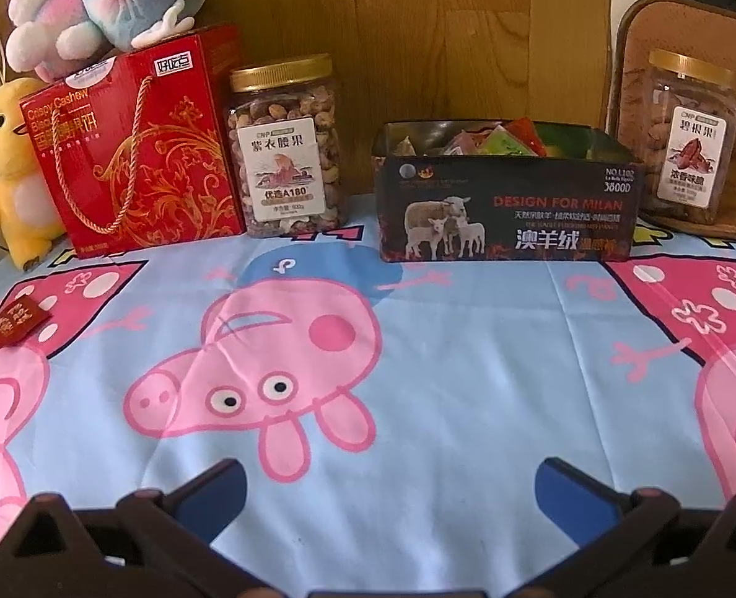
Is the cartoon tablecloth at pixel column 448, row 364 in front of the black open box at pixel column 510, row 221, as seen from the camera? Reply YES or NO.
YES.

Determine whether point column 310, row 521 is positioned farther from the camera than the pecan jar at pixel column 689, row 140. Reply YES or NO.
NO.

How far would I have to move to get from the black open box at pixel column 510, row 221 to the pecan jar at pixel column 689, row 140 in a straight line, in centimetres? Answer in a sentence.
From the black open box at pixel column 510, row 221 to the pecan jar at pixel column 689, row 140 it is 21.5 centimeters.

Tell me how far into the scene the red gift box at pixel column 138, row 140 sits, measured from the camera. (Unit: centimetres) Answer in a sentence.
The z-distance from the camera to the red gift box at pixel column 138, row 140 is 35.7 centimeters.

